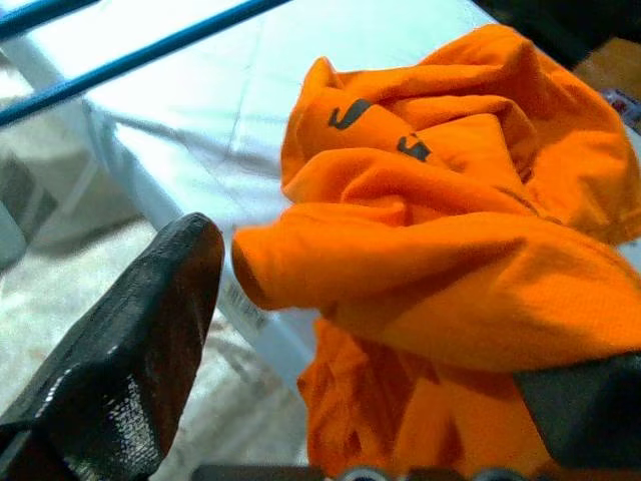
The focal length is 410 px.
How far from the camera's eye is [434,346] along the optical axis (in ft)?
0.273

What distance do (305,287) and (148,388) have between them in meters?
0.038

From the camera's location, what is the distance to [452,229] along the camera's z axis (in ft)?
0.247

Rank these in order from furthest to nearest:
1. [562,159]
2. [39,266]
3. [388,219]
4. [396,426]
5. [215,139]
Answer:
[39,266] > [215,139] > [562,159] > [396,426] > [388,219]

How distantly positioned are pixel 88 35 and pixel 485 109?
278 mm

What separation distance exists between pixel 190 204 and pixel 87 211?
849 millimetres

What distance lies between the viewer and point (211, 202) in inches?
9.64

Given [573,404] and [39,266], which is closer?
[573,404]

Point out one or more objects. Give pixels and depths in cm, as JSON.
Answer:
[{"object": "shirt", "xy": [441, 229], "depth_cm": 7.6}]

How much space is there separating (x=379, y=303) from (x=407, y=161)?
1.64 inches

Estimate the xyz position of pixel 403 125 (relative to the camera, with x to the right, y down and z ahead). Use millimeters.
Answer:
(30, -41, 148)

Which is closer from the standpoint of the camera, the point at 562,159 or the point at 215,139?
the point at 562,159

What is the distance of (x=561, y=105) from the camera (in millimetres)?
228

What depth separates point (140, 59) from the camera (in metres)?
0.213

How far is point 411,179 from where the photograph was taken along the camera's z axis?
0.348ft

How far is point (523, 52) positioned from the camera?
0.203 m

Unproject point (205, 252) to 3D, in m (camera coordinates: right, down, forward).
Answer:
(-0.024, 0.003, 0.084)

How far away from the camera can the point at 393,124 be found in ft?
0.480
